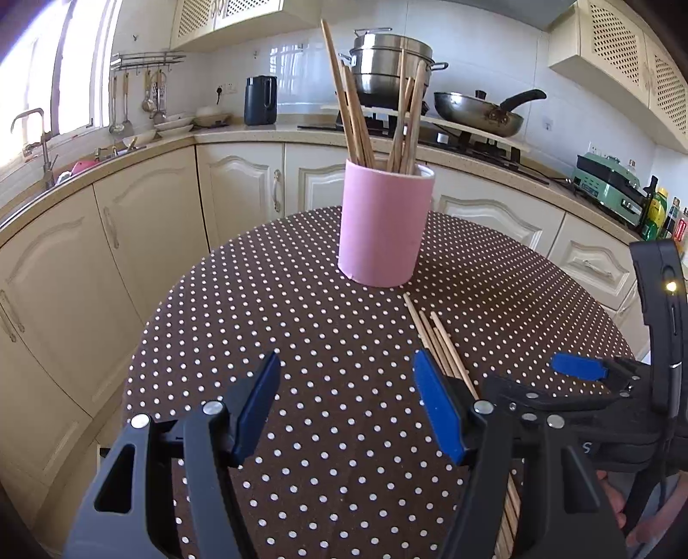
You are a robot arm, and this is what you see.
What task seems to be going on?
Chopsticks seem to be being picked up from the table and put into the pink container.

Which lies at the greater depth: the stacked steel steamer pot seen at (389, 65) or the pink holder seen at (383, 225)?
stacked steel steamer pot

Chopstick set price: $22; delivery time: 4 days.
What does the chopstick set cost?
22 dollars

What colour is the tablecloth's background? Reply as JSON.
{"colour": "brown"}

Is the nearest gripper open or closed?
The gripper is open.

Which is the more distant of the surface at (517, 281) and the surface at (262, 174)?
surface at (262, 174)

Is the surface at (248, 226) in front of the surface at (514, 206), as seen from the camera? Reply YES or NO.
NO

Estimate how far from the lens the spot seen at (241, 136) is. Measure in centimetres. Digits only.
70.0

